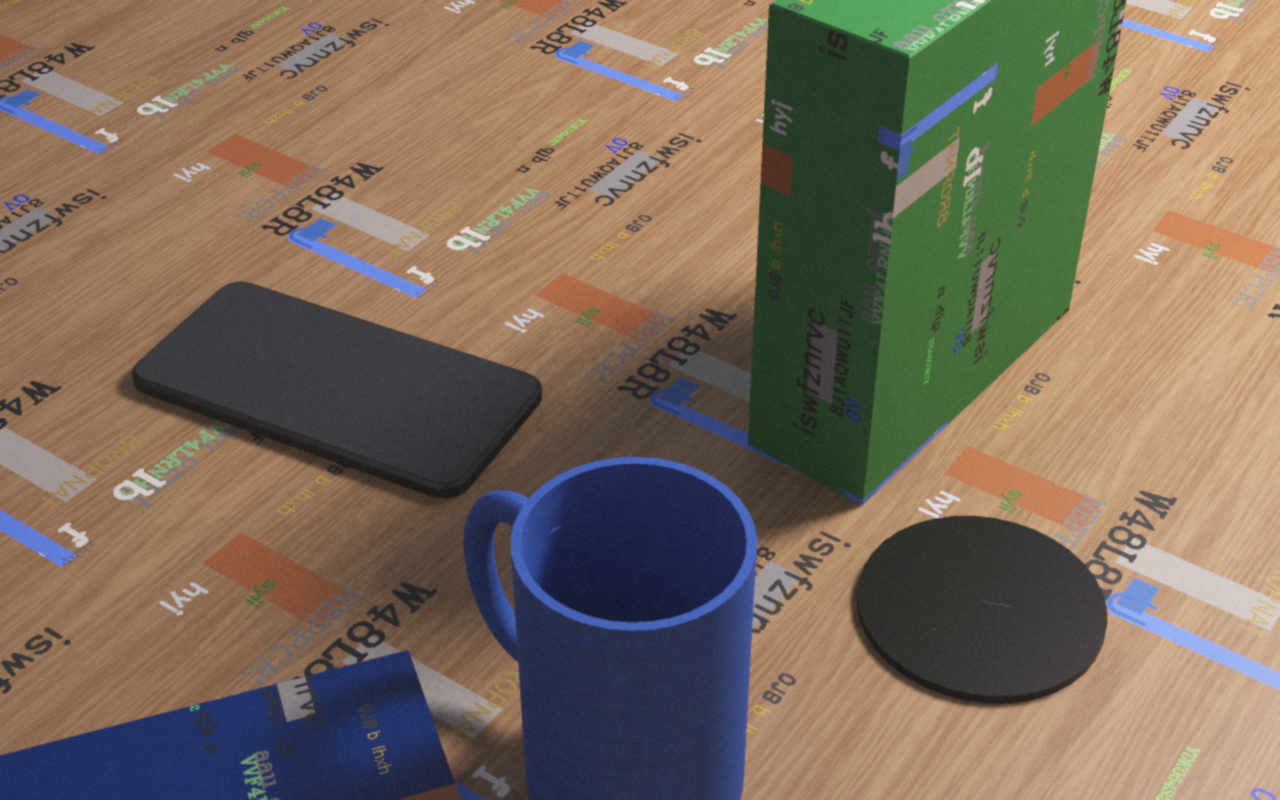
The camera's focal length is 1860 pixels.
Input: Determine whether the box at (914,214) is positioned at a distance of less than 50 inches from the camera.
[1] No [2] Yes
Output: 2
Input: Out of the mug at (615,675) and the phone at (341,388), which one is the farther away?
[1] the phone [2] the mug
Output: 1
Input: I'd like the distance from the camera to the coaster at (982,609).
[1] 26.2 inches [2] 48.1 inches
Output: 1
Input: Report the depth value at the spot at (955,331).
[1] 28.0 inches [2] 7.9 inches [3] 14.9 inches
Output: 1
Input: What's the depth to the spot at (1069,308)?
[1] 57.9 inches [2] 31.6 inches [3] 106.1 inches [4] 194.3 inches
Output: 2
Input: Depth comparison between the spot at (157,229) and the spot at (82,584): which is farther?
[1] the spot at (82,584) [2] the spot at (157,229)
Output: 2
